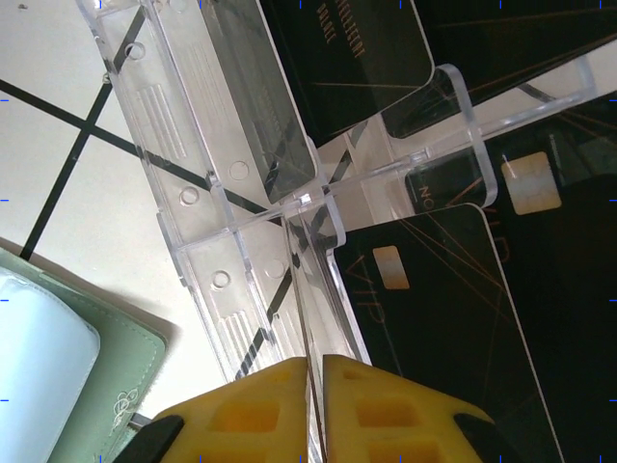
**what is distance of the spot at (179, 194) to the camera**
Roughly 6 inches.

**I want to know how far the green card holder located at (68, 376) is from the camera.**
Roughly 6 inches.

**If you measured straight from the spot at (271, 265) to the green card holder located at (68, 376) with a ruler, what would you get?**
Roughly 4 inches.

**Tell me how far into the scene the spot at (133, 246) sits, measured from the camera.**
Roughly 6 inches.

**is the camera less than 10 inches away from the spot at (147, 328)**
Yes.

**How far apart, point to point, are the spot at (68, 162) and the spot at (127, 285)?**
Roughly 2 inches.

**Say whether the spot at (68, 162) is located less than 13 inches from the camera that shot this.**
Yes.

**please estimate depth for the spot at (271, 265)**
Roughly 6 inches.

